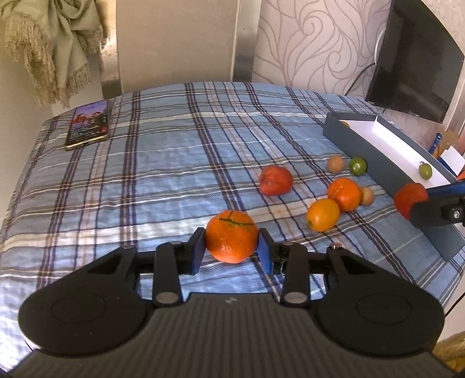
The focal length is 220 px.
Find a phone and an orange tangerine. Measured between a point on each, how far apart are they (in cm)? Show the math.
Phone: at (87, 124), depth ≈ 30.2 cm
Orange tangerine: at (232, 236), depth ≈ 13.4 cm
Gap in the image plane ≈ 28.0 cm
Depth gap = 30.2 − 13.4 = 16.8 cm
Distance = √(gap in the image plane² + depth gap²) = √(28.0² + 16.8²) = 32.7 cm
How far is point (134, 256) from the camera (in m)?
0.086
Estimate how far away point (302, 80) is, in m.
0.628
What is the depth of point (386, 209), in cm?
22.5
